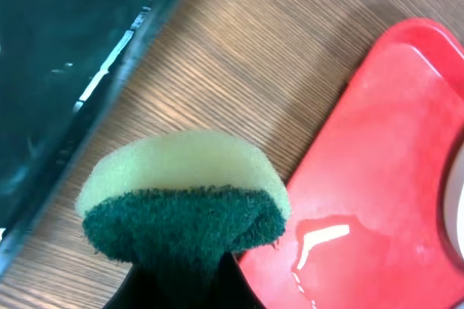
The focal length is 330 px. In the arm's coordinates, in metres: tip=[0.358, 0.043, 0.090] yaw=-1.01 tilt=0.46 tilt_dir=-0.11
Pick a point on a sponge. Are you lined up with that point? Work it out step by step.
Sponge: at (181, 202)
Spot straight below the gripper: (134, 168)
Gap right in the image ≈ -0.008 m (measured parallel to the ground, though from here the point appears right of the landing spot)
Gap up in the image ≈ 0.021 m (measured parallel to the ground, though from here the point appears below the landing spot)
Image right, in the arm's axes = (cos(yaw), sin(yaw)) = (cos(-1.01), sin(-1.01)) = (0.532, -0.847)
Image up, in the arm's axes = (-sin(yaw), cos(yaw)) = (0.847, 0.532)
Move = gap right · image right + gap up · image up = -0.008 · (0.532, -0.847) + 0.021 · (0.847, 0.532) = (0.014, 0.018) m
New position = tip + move = (0.358, 0.043) + (0.014, 0.018) = (0.372, 0.061) m
Length of the move = √(0.014² + 0.018²) = 0.023 m
Lined up (within 0.02 m)? 0.023 ≥ 0.02, so no
